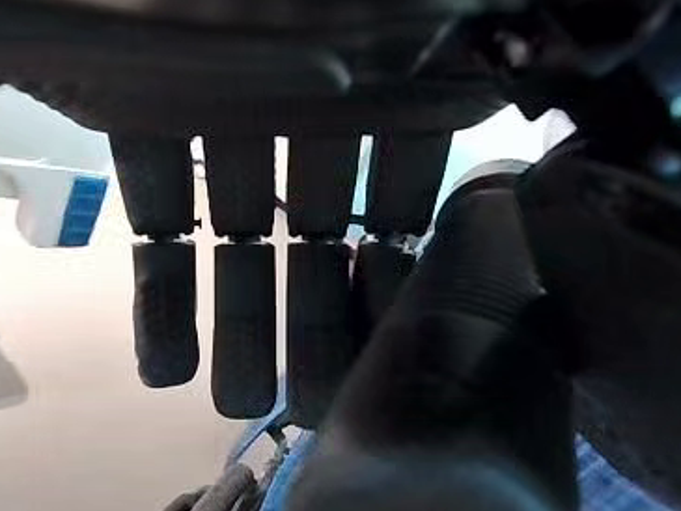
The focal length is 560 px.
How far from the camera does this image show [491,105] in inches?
2.87

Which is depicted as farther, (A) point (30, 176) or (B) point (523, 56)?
(A) point (30, 176)

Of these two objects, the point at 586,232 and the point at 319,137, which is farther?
the point at 319,137

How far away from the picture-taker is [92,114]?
78 mm

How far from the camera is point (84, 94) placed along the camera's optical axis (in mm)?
69

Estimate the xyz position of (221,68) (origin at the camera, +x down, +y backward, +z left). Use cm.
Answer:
(-1.9, -6.0, 1.2)

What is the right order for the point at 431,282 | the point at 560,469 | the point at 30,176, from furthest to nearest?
the point at 30,176
the point at 431,282
the point at 560,469

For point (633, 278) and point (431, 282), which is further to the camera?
point (431, 282)

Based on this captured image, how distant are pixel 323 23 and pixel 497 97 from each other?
0.95 inches

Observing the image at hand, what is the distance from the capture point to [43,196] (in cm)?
53.8

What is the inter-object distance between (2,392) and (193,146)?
30.52 inches

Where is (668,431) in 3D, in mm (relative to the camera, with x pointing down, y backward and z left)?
(18, -57, -33)

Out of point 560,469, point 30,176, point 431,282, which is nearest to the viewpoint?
point 560,469

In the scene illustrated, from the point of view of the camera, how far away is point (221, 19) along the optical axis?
55 mm

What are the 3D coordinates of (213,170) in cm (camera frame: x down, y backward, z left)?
(-1.6, -11.1, 2.5)

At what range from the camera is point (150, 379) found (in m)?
0.127

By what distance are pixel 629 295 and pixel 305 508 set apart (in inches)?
1.38

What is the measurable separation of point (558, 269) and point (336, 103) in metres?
0.033

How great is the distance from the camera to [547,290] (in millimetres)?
64

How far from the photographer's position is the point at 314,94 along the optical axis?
0.068 meters

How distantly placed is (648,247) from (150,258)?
9.8 cm

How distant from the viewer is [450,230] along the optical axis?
0.097m
